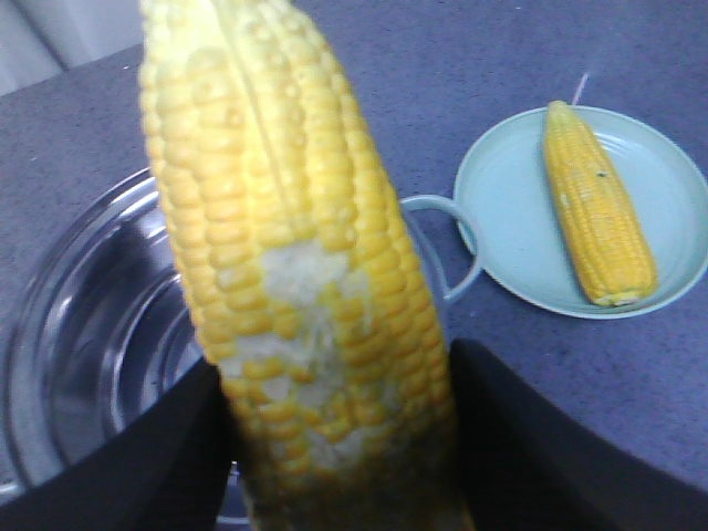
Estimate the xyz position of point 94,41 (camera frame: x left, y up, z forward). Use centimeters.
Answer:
(25.2, 20.9, 56.6)

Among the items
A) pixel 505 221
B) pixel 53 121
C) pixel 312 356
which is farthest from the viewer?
pixel 53 121

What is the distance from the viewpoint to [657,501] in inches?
2.45

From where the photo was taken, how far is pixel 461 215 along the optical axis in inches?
13.57

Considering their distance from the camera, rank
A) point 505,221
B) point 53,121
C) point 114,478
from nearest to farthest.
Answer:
point 114,478
point 505,221
point 53,121

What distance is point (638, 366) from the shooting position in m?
0.389

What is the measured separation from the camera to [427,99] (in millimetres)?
522

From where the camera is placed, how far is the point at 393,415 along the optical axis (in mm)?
97

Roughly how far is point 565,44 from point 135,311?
1.537ft

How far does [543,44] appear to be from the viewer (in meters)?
0.544

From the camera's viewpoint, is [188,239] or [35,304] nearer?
[188,239]

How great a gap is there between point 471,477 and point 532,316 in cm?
33.1

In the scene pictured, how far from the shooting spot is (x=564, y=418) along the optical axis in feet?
0.278

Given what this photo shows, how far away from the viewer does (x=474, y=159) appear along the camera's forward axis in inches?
18.17

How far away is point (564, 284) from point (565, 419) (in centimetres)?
35.6

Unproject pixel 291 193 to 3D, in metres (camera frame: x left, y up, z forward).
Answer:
(0.008, 0.008, 0.089)

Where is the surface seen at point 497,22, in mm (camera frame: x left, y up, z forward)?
(-163, 228, 564)

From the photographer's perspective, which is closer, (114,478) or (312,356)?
(114,478)

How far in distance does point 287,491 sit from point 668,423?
0.365 meters

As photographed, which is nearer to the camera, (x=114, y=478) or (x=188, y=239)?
(x=114, y=478)

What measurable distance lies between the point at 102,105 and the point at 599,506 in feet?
1.908

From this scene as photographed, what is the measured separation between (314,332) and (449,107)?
46.0 cm

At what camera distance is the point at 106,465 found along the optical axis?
2.94 inches
